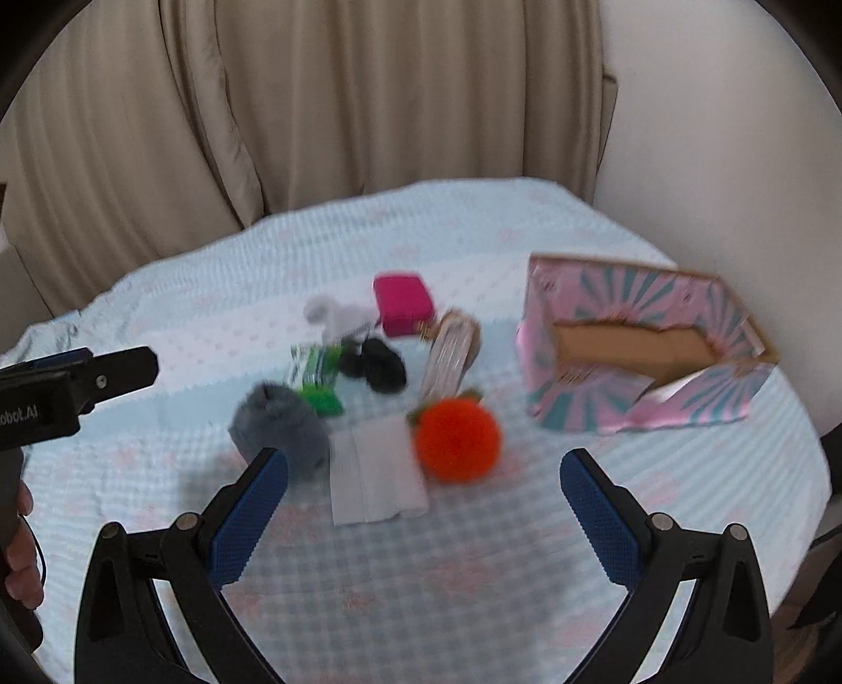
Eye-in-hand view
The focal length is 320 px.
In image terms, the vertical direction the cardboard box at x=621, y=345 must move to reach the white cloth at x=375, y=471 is down.
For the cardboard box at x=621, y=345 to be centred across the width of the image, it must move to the left.
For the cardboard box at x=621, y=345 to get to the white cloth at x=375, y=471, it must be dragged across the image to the left.
